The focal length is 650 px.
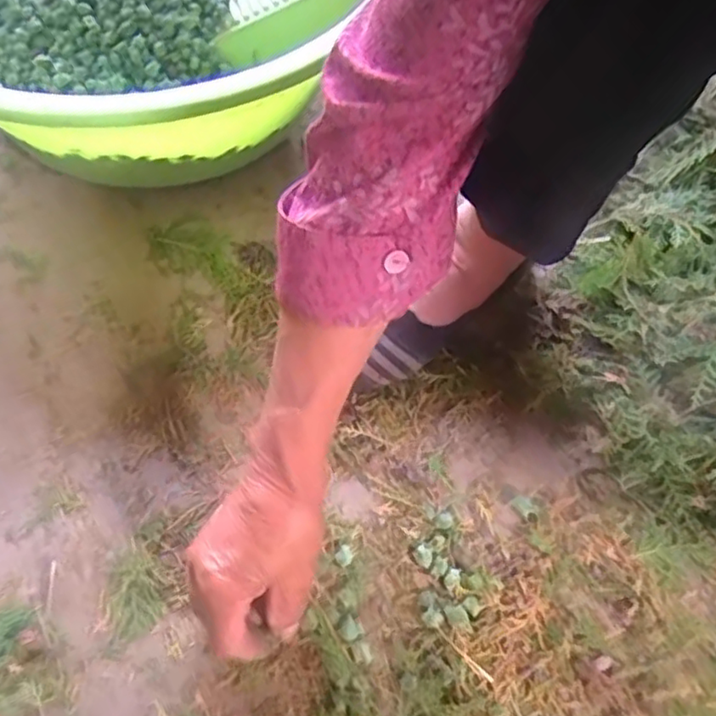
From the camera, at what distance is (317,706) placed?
0.40m

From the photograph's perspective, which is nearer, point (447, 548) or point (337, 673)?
point (337, 673)

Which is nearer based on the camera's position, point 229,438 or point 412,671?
point 412,671

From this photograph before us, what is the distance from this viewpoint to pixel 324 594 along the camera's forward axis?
0.43m

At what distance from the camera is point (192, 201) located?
582 mm

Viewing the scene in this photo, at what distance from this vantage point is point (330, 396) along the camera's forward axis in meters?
0.36

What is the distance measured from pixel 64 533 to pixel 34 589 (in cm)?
3.7

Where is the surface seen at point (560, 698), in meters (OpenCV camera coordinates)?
(0.120, 0.204, 0.419)

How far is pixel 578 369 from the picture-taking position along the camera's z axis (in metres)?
0.53

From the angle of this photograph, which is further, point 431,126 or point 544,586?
point 544,586

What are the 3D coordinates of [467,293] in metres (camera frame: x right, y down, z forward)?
(0.078, -0.048, 0.480)

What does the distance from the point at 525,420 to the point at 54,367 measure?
14.31 inches

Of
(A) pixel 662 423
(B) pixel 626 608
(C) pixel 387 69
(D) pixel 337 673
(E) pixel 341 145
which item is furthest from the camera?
(A) pixel 662 423

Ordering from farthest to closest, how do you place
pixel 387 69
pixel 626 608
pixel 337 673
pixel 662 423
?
pixel 662 423
pixel 626 608
pixel 337 673
pixel 387 69

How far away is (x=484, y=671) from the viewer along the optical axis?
41.5cm

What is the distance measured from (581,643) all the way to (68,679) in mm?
317

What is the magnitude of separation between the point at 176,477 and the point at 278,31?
401 mm

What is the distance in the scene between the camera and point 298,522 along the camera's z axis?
14.41 inches

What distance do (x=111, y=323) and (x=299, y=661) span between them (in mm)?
290

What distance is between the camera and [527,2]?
252 mm

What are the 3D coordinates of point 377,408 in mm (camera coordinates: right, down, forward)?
(13, 37, 498)

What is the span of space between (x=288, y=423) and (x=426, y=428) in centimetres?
16.7

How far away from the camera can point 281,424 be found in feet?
1.18
